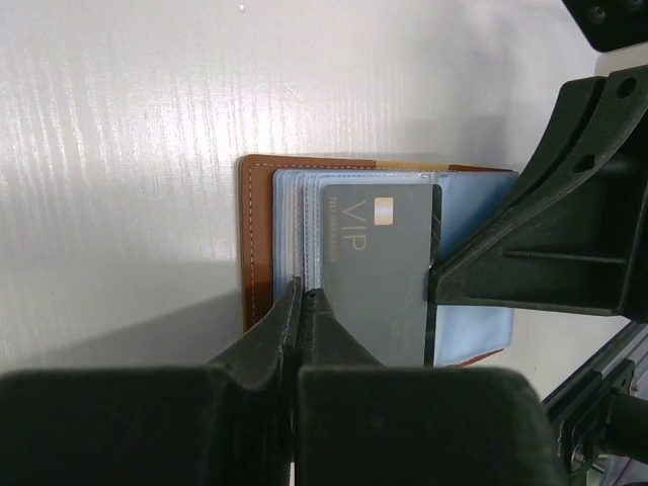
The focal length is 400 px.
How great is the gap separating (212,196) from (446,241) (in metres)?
0.101

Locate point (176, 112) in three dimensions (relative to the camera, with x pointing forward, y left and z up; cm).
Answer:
(12.6, 4.8, 4.3)

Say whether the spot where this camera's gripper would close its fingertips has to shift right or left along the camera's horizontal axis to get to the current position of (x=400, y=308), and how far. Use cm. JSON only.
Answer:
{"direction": "right", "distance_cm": 3.7}

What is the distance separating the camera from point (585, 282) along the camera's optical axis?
16.9cm

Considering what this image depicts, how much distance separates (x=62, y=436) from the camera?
1.18 inches

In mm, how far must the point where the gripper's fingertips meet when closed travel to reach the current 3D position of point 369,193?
45

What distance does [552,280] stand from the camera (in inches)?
6.68

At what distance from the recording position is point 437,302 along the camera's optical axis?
0.168m

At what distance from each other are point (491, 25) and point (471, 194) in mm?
127

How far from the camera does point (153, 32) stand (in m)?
0.120

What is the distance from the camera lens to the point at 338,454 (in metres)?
0.029

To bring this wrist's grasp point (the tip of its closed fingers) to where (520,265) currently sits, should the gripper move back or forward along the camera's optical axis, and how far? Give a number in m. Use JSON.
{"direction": "forward", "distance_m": 0.019}

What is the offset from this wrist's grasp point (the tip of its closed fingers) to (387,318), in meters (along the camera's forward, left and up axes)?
(0.016, -0.032, -0.011)

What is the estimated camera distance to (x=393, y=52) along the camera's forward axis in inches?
7.26

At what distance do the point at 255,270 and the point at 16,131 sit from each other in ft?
0.263

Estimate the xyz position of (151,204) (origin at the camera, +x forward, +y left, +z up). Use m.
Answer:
(0.124, 0.055, 0.014)

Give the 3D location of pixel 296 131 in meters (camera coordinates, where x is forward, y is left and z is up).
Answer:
(0.155, 0.012, 0.046)

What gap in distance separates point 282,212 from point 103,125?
0.203ft

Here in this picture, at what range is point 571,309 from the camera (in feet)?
0.551

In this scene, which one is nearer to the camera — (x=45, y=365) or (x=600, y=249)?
(x=45, y=365)

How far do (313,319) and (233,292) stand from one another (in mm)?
48

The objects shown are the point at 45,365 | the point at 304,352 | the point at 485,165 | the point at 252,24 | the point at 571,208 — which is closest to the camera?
the point at 304,352

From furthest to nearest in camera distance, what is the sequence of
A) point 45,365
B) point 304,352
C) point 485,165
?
1. point 485,165
2. point 45,365
3. point 304,352

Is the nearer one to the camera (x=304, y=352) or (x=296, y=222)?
(x=304, y=352)

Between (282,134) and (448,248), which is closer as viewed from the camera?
(282,134)

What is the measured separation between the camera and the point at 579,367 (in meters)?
0.392

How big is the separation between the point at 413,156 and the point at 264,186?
89 mm
